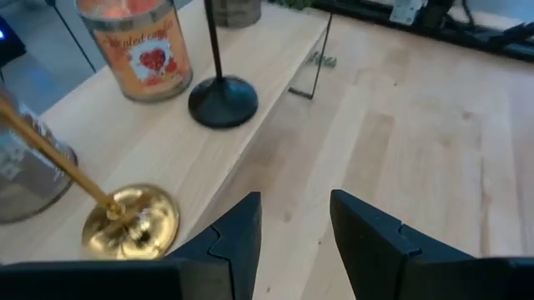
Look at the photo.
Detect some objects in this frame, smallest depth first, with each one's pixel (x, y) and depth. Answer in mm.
1. gold candlestick holder: [135, 221]; 180 mm
2. orange scented candle jar: [142, 42]; 217 mm
3. wooden shelf: [117, 141]; 242 mm
4. black candlestick holder: [220, 101]; 249 mm

